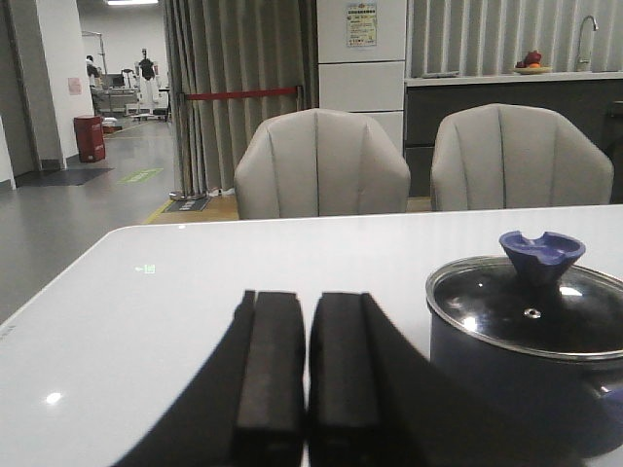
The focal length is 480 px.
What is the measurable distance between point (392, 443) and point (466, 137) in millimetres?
1358

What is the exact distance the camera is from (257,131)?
1376 millimetres

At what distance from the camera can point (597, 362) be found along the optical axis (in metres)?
0.307

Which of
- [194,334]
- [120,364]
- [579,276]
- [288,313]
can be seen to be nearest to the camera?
[288,313]

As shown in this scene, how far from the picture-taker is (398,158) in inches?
51.27

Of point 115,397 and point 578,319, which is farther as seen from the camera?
point 115,397

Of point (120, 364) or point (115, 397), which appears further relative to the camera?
point (120, 364)

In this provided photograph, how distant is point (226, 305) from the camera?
587 mm

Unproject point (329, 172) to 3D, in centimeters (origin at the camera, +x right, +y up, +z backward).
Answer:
(5.0, 11.4, -138.1)

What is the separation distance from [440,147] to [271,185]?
1.564ft

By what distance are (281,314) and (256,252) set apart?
66.2cm

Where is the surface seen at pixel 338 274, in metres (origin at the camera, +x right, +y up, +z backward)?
(0.036, -0.087, -0.663)

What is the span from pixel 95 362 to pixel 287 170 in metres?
0.928

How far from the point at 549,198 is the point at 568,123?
0.211 m

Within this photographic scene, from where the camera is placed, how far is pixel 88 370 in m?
0.470

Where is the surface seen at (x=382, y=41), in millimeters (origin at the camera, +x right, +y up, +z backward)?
(434, 1064, -2988)

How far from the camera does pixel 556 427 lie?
0.329 meters

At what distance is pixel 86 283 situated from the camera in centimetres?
66.7

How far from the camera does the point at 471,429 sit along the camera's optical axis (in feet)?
0.217

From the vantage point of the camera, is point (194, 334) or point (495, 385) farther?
point (194, 334)

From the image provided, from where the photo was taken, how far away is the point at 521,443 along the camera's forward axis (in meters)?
0.064

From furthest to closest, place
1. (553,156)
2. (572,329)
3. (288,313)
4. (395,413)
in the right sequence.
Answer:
(553,156)
(572,329)
(288,313)
(395,413)

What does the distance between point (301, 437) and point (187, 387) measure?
20 millimetres
